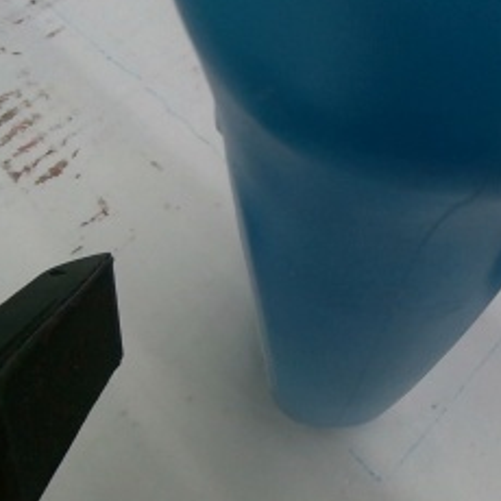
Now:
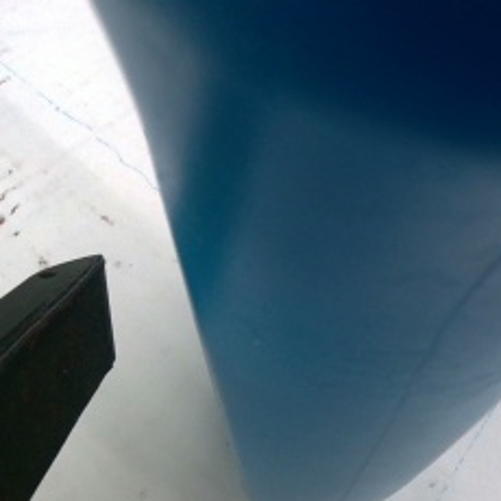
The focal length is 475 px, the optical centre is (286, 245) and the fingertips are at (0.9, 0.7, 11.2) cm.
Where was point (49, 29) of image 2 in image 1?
out of view
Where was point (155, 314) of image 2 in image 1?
[200, 252]
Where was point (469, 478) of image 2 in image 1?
[468, 401]
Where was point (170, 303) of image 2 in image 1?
[216, 243]
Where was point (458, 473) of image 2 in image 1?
[459, 398]
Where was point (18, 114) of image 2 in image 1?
[74, 63]
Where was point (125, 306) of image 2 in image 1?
[173, 243]
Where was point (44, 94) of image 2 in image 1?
[97, 44]
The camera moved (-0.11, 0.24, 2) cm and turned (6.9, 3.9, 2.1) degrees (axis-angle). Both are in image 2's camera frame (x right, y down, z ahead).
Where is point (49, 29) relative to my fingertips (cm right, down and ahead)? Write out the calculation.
Same point in image 1: out of view, so can't triangulate
Depth by eye ~ 27.1 cm
Right of the camera ~ -13.7 cm
Down from the camera ~ -12.5 cm
Offset = (right, down, depth) - fingertips = (-13.7, -12.5, 27.1) - (0.9, 0.7, 11.2) = (-14.6, -13.2, 15.9) cm
If I closed now, would that point be between the fingertips? no
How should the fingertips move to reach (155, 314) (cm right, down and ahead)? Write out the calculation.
Same point in image 1: (200, 252)
Lens distortion: small, but the parallax is too slight for a reliable depth
Depth by eye ~ 17.5 cm
Right of the camera = (x - centre x) * depth / focal length = (155 - 286) * 17.5 / 475 = -4.8 cm
Down from the camera = (y - centre y) * depth / focal length = (314 - 245) * 17.5 / 475 = 2.5 cm
Offset = (right, down, depth) - fingertips = (-4.8, 2.5, 17.5) - (0.9, 0.7, 11.2) = (-5.7, 1.8, 6.3) cm
If I closed now, would that point be between the fingertips? no
